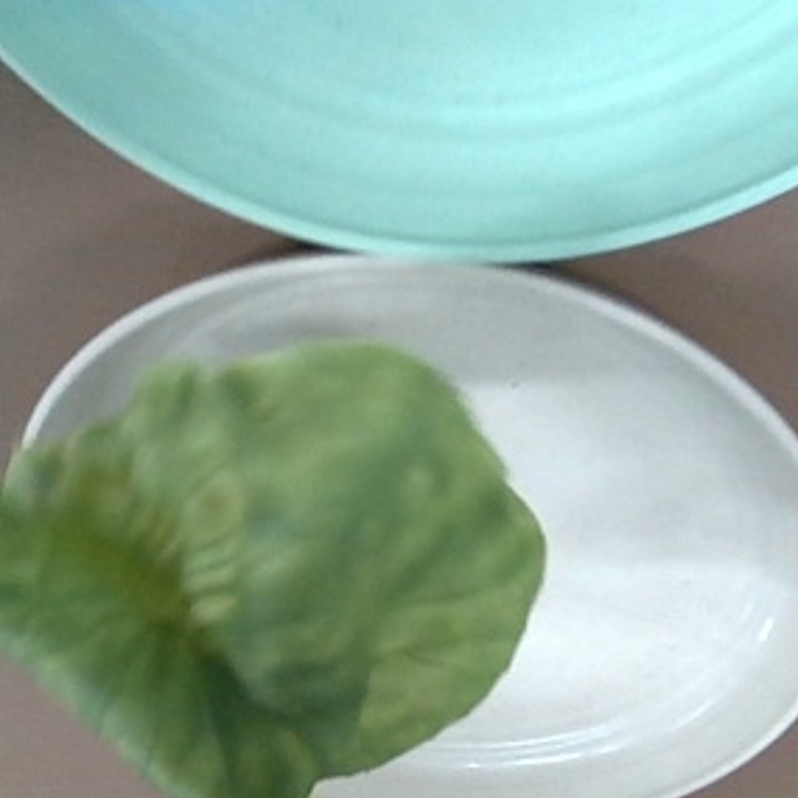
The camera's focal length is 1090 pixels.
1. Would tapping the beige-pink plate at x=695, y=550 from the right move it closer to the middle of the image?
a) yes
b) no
a
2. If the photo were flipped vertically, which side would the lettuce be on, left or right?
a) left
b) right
a
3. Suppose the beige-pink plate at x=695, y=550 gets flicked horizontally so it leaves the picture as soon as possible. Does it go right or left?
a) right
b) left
a
